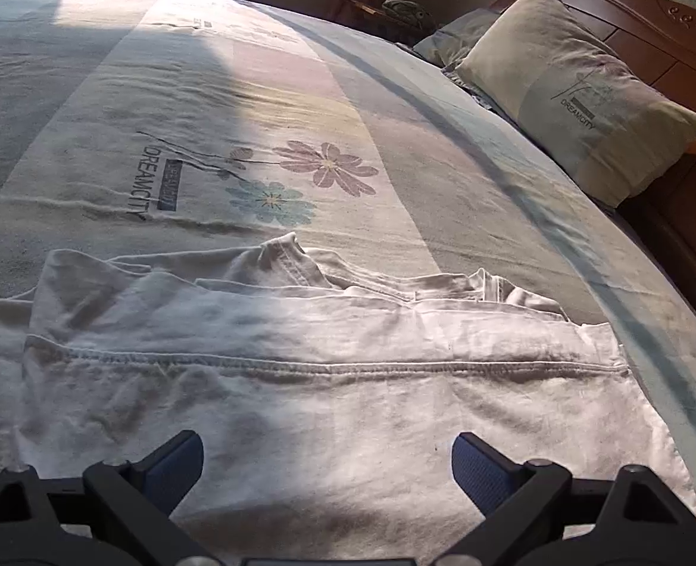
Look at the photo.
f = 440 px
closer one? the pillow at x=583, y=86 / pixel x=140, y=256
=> pixel x=140, y=256
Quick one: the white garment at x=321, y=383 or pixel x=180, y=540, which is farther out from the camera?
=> My answer is the white garment at x=321, y=383.
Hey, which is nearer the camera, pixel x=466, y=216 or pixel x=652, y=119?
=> Going with pixel x=466, y=216.
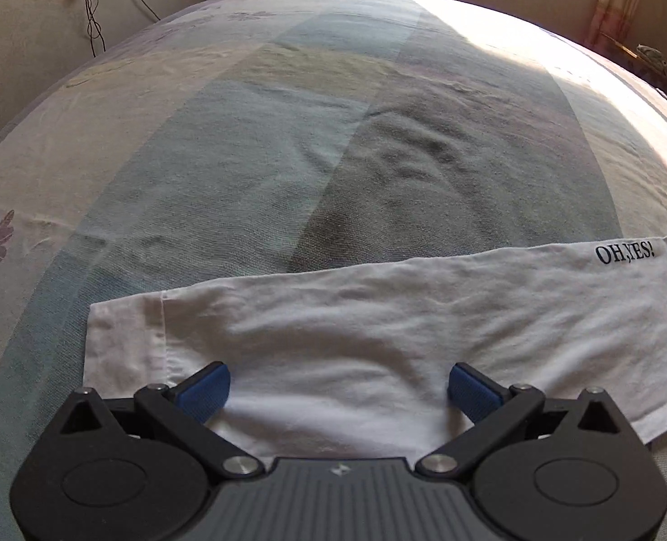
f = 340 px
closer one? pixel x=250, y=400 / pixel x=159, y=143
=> pixel x=250, y=400
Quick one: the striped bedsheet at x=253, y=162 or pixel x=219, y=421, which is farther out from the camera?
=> My answer is the striped bedsheet at x=253, y=162.
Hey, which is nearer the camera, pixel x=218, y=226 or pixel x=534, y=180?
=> Going with pixel x=218, y=226.
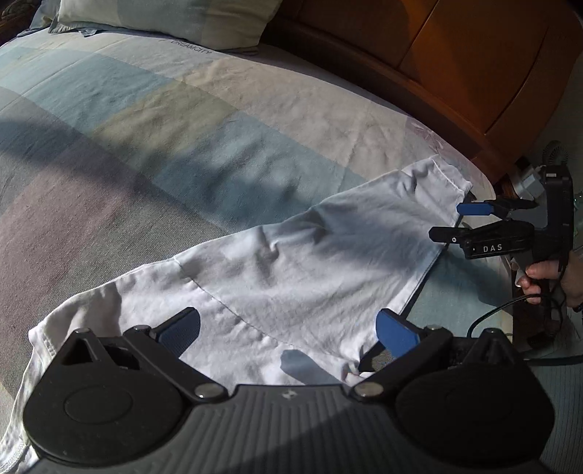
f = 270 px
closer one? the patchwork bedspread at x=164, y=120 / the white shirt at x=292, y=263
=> the white shirt
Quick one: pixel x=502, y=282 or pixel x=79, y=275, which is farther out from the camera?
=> My answer is pixel x=502, y=282.
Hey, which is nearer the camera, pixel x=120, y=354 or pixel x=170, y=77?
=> Going with pixel x=120, y=354.
